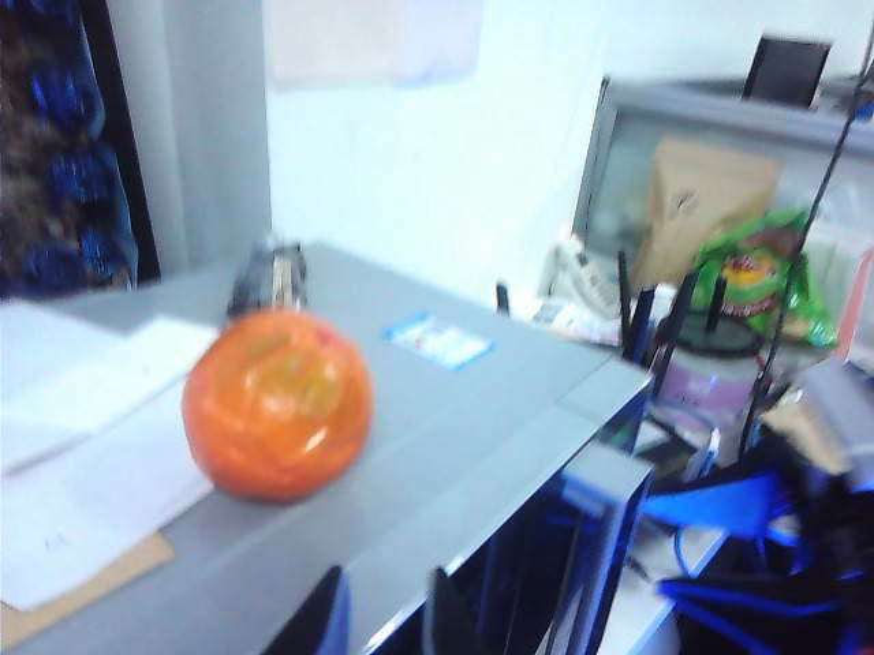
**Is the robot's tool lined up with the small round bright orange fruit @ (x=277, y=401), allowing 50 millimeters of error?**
nope

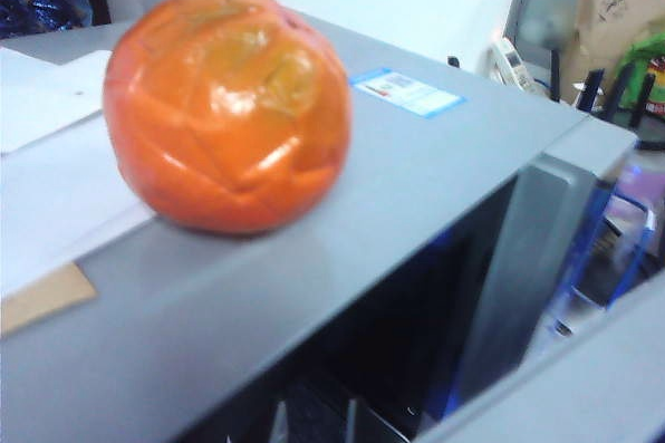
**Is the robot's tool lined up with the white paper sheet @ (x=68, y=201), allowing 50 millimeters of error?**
nope

